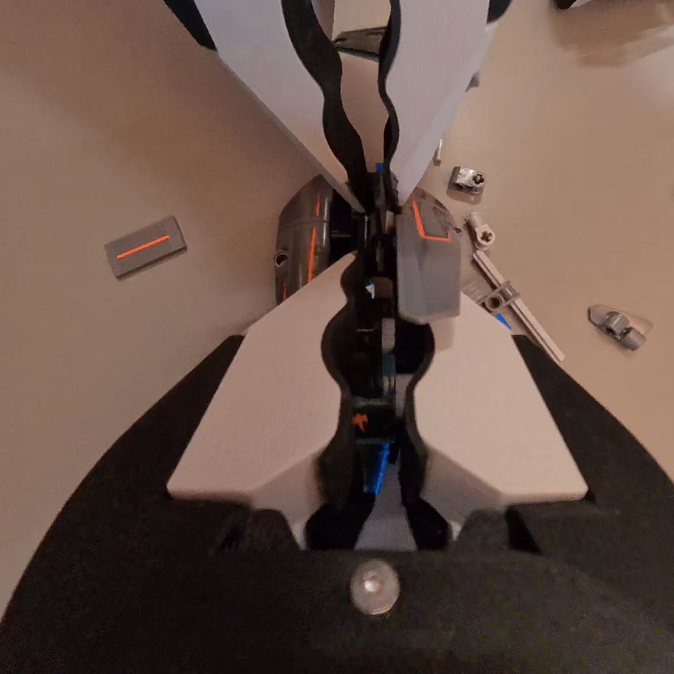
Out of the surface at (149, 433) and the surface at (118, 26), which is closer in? the surface at (149, 433)
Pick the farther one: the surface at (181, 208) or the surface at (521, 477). the surface at (181, 208)
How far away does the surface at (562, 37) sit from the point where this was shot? 17.5 cm
